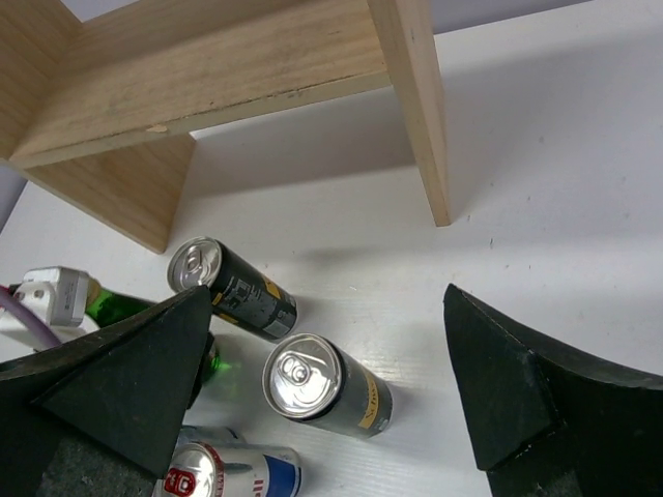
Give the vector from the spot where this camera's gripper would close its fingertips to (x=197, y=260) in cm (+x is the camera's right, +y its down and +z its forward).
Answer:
(-11.2, -0.7, 18.5)

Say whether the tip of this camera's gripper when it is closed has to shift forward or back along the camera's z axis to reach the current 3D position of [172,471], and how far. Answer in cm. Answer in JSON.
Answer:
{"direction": "forward", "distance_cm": 12.6}

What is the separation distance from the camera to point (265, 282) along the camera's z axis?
0.387 metres

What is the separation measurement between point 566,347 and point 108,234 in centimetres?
67.3

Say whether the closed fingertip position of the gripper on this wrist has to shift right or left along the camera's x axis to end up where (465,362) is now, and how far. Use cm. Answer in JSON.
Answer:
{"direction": "right", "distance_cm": 4.3}

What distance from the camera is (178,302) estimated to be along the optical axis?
0.407 feet

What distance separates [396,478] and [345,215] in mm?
275

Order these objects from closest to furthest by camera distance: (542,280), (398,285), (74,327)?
(74,327) → (542,280) → (398,285)

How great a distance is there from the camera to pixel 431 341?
1.267ft

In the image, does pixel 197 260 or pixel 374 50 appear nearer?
pixel 374 50

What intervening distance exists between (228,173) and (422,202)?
11.43 inches

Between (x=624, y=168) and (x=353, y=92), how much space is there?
294 mm

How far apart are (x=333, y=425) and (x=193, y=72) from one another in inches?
11.63

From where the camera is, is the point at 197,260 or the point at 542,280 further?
the point at 542,280

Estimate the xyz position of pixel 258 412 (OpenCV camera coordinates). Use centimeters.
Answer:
(-8.3, 17.0, 41.5)

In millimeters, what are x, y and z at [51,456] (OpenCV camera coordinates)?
(-51, 37, 71)

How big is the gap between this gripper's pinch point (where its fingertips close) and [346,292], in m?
0.292

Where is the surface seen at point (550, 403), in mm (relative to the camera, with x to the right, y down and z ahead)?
(37, 28, 71)

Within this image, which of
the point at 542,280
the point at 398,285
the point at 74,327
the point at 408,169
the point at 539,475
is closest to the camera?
the point at 539,475

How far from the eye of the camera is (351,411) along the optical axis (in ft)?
0.905

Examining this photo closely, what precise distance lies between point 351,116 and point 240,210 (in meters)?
0.196

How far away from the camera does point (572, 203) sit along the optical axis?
0.396 meters

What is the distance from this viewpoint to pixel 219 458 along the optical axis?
0.908 feet

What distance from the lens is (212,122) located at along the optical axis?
312mm

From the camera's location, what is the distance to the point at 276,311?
1.312 ft

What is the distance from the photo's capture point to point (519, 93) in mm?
473

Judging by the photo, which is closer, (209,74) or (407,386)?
(209,74)
